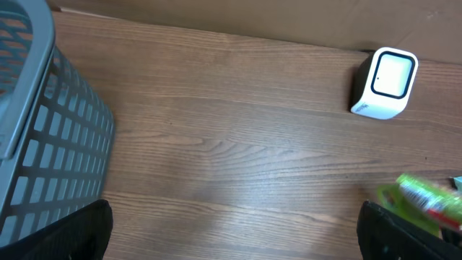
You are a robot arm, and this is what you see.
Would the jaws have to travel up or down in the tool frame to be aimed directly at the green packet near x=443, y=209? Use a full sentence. For pointing at the green packet near x=443, y=209, the required vertical shift in the gripper's frame is down.
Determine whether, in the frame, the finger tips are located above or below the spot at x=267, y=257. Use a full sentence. The finger tips appear above the spot at x=267, y=257 in the frame.
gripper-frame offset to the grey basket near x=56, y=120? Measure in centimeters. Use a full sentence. Using the gripper's own axes, the move from the fingertips to the grey basket near x=56, y=120 is 20.7 cm to the left, 3.7 cm down and 18.0 cm forward.
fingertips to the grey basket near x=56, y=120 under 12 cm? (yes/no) No.
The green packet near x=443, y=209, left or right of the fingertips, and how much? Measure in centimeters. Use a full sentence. The arm's lateral step to align the jaws with the green packet near x=443, y=209 is 28.0 cm to the right.
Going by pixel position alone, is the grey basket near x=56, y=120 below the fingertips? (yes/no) No.
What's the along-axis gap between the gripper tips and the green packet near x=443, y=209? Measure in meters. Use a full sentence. The forward offset of the green packet near x=443, y=209 from the gripper's fingertips along the gripper's axis is 0.160 m.
